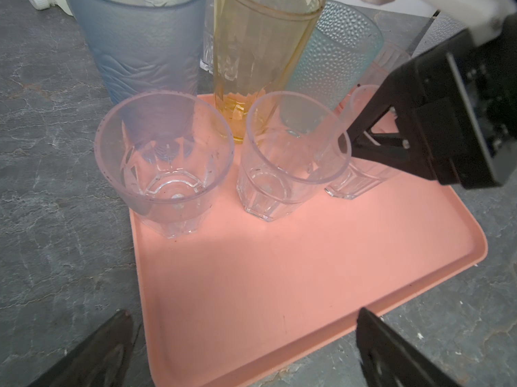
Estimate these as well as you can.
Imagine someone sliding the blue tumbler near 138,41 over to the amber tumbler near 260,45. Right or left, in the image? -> Right.
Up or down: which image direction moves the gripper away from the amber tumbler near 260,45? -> Down.
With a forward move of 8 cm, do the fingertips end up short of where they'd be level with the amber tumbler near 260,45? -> Yes.
